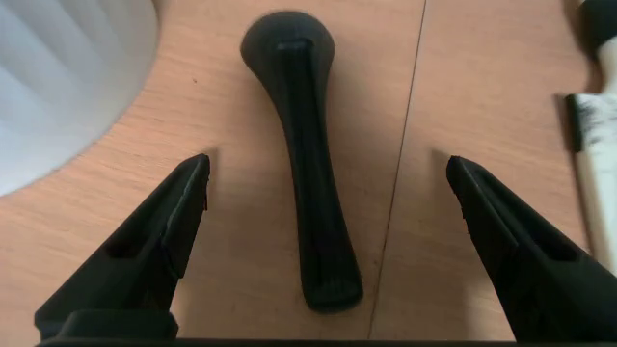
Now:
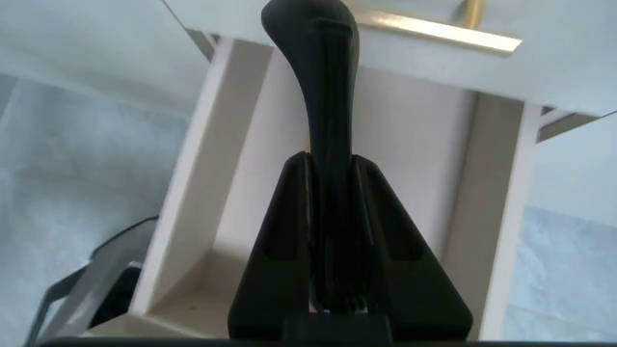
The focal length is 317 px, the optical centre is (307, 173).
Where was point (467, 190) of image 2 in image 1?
out of view
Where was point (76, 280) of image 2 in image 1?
out of view
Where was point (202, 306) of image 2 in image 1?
out of view
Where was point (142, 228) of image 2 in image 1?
out of view
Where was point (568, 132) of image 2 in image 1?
out of view
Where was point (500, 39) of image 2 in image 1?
out of view
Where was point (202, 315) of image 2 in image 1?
out of view
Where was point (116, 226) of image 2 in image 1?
out of view
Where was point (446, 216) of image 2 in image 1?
out of view
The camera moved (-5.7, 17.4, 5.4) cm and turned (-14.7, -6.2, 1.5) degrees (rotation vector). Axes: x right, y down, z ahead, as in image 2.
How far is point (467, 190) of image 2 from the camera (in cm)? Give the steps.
In image 1: out of view, so can't triangulate
Estimated depth ~ 42.2 cm
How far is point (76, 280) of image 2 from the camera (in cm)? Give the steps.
In image 1: out of view, so can't triangulate
Estimated depth ~ 68.3 cm
